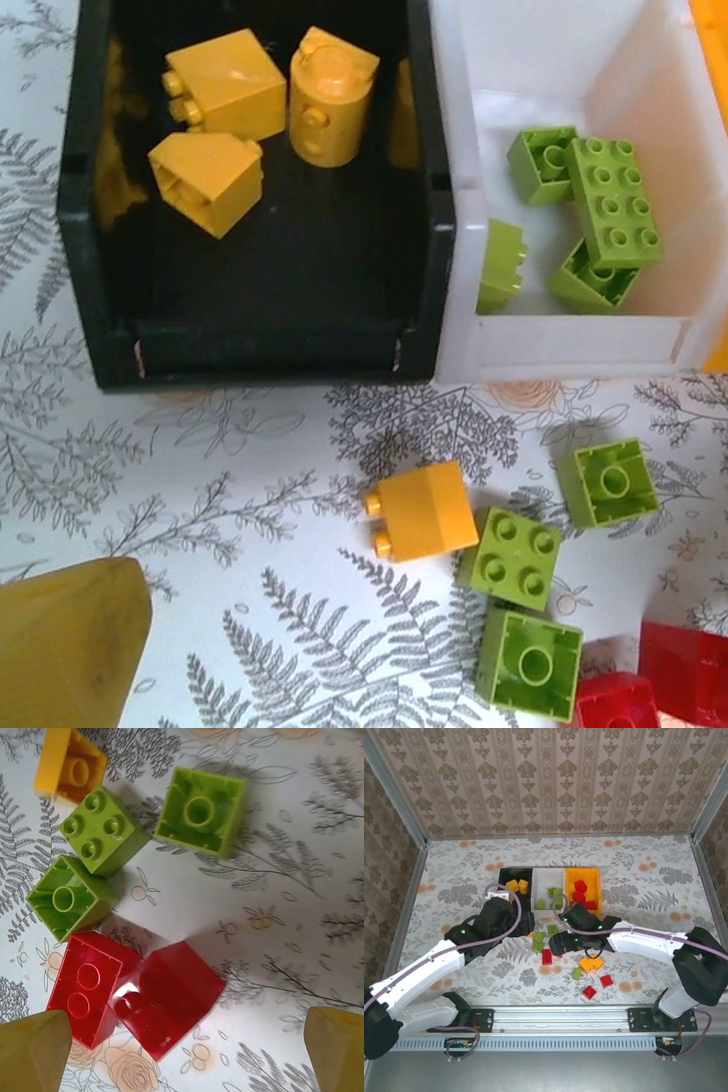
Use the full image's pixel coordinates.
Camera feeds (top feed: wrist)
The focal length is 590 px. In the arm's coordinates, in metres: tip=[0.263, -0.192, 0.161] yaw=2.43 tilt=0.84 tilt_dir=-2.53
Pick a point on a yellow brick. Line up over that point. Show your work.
Yellow brick: at (422, 511)
Going straight down, the gripper lands at: (340, 581)
Gap right in the image: about 0.026 m
Gap up in the image: about 0.025 m
Image right, in the arm's axes = (cos(yaw), sin(yaw)) = (cos(2.43), sin(2.43)) = (-0.757, 0.653)
Image up, in the arm's axes = (-sin(yaw), cos(yaw)) = (-0.653, -0.757)
Move = gap right * image right + gap up * image up = 0.026 * (-0.757, 0.653) + 0.025 * (-0.653, -0.757) = (-0.036, -0.002) m
Goal = tip + move = (0.263, -0.192) + (-0.036, -0.002) = (0.227, -0.194) m
Distance to move = sqrt((-0.036)^2 + (-0.002)^2) = 0.036 m
Lined up to begin with (within 0.02 m)? 0.036 >= 0.02, so no
